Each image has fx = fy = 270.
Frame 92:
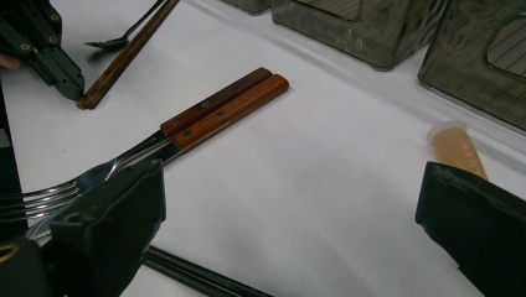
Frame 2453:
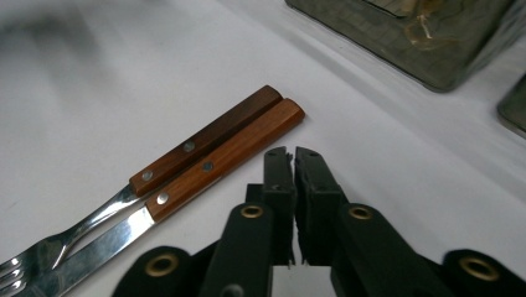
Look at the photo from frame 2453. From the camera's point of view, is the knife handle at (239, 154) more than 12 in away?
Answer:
No.
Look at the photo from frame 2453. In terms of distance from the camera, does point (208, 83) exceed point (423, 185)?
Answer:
Yes.
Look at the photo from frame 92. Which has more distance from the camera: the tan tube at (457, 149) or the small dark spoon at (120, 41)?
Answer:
small dark spoon
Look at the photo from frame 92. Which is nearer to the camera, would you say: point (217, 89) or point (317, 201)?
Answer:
point (317, 201)
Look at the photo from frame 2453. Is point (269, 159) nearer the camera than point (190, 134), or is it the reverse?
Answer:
point (269, 159)
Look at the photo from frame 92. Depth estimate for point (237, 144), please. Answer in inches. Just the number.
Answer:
7.4
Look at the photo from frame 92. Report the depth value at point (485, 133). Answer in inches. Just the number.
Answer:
6.7
